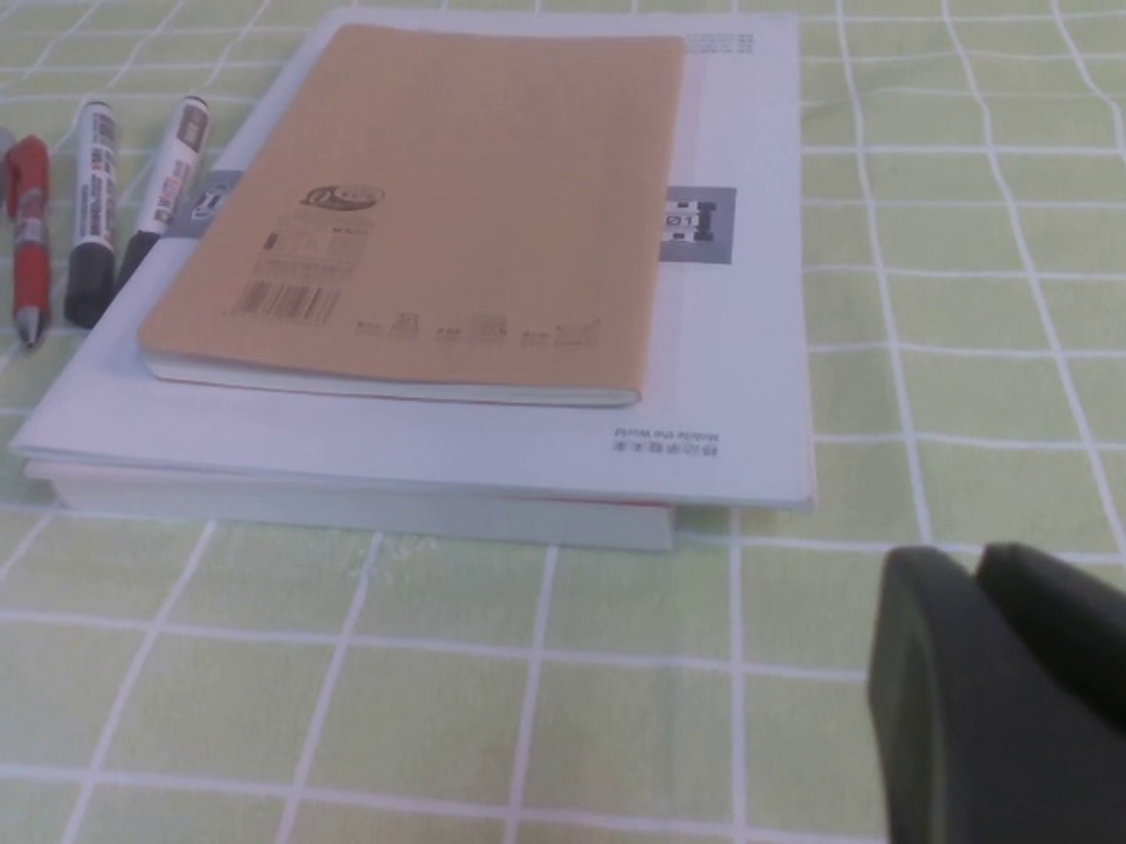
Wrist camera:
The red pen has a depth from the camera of 432 mm.
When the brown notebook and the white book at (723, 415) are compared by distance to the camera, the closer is the white book.
